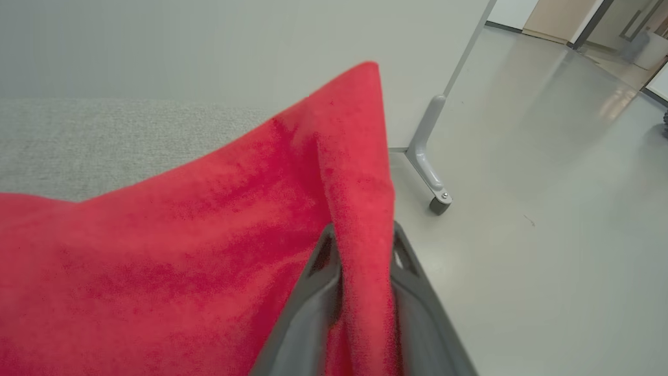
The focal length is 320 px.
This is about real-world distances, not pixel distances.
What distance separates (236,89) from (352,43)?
0.23 m

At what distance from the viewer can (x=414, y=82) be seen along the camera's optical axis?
724 millimetres

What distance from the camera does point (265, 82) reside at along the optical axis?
0.61m

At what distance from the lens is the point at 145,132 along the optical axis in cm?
23.8

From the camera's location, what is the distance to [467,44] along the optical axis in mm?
696

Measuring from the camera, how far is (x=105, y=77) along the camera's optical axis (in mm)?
514

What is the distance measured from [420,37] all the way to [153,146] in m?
0.59

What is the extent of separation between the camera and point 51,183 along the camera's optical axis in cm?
18.3

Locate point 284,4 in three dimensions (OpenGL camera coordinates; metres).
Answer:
(-0.080, 0.294, -0.529)

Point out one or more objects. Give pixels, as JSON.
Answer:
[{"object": "floor", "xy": [584, 296]}]

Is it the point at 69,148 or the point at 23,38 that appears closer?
the point at 69,148

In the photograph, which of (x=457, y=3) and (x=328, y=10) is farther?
(x=457, y=3)

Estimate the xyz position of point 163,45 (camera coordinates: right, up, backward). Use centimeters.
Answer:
(-26.3, 22.0, -51.2)

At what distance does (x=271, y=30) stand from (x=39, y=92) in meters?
0.36

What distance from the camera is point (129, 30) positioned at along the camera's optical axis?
1.584 ft

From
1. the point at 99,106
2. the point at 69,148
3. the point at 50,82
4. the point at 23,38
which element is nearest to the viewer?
the point at 69,148

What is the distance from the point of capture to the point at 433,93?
0.77 meters

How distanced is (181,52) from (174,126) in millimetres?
343
